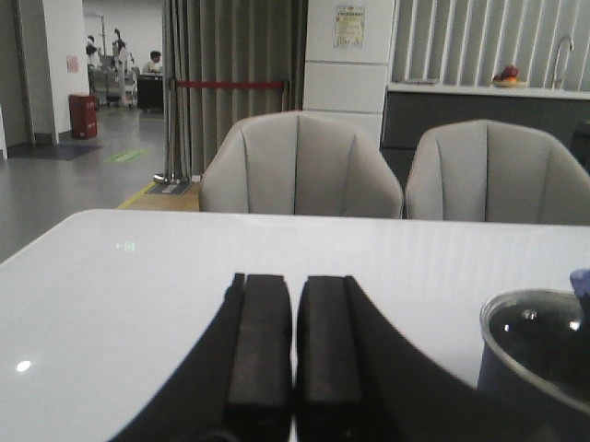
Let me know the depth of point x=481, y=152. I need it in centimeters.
About 118.8 cm

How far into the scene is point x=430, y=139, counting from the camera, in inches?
About 46.2 in

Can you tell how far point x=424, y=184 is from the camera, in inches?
About 43.4 in

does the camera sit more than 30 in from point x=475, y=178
Yes

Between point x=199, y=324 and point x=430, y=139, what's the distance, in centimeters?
About 85.6 cm

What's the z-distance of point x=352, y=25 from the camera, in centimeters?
About 291.4 cm

